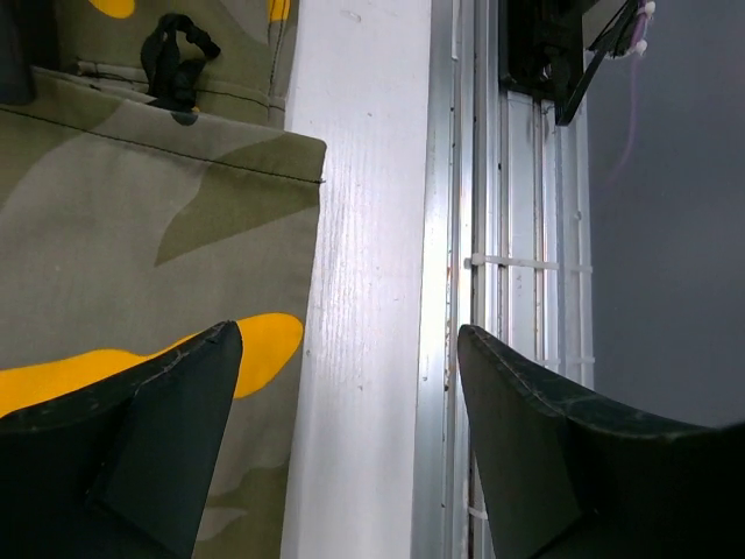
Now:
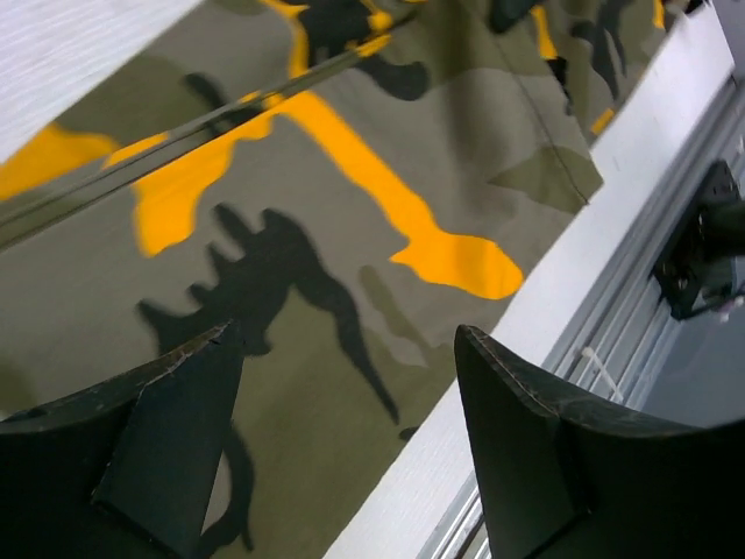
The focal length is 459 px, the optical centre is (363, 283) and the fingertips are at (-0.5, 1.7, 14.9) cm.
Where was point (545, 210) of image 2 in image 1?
[274, 225]
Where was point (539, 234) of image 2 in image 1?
[287, 256]
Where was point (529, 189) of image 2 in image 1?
[224, 228]
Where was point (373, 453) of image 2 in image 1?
out of view
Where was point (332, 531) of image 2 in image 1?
out of view
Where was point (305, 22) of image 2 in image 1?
out of view
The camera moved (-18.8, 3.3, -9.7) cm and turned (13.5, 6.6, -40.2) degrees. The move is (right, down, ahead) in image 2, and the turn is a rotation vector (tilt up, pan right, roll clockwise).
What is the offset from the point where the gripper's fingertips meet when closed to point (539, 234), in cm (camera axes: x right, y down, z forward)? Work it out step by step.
Same point in image 1: (287, 256)
Lens distortion: small
Corrected for the turn = (287, 256) rotated by (-13.5, -6.6, 40.2) degrees = (235, 294)
Shift in x = 235 − 539 = -304 px
Pixels from centre = 235 − 363 = -128 px
Depth = (focal length × move right − pixels from centre × move ahead) ÷ shift = (459 × (-18.8) − (-128) × (-9.7)) ÷ (-304) = (-8629.2 − 1241.6) ÷ (-304) = -9870.8 ÷ (-304) = 32.5 cm
Right of the camera = (x − centre x) × depth ÷ focal length = (539 − 363) × 32.5 ÷ 459 = 12.5 cm
Down from the camera = (y − centre y) × depth ÷ focal length = (234 − 283) × 32.5 ÷ 459 = -3.5 cm
From the fingertips = (right, down, depth) − fingertips = (12.5, -3.5, 32.5) − (-0.5, 1.7, 14.9) = (13.0, -5.2, 17.6) cm
Would closing now pinch that exact spot? no
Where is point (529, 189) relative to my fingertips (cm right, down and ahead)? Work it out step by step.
Same point in image 1: (224, 228)
Lens distortion: small
Corrected for the turn = (224, 228) rotated by (-13.5, -6.6, 40.2) degrees = (206, 232)
Shift in x = 206 − 529 = -323 px
Pixels from centre = 206 − 363 = -157 px
Depth = (focal length × move right − pixels from centre × move ahead) ÷ shift = (459 × (-18.8) − (-157) × (-9.7)) ÷ (-323) = (-8629.2 − 1522.9) ÷ (-323) = -10152.1 ÷ (-323) = 31.4 cm
Right of the camera = (x − centre x) × depth ÷ focal length = (529 − 363) × 31.4 ÷ 459 = 11.4 cm
Down from the camera = (y − centre y) × depth ÷ focal length = (189 − 283) × 31.4 ÷ 459 = -6.4 cm
From the fingertips = (right, down, depth) − fingertips = (11.4, -6.4, 31.4) − (-0.5, 1.7, 14.9) = (11.9, -8.1, 16.5) cm
Would closing now pinch that exact spot? no
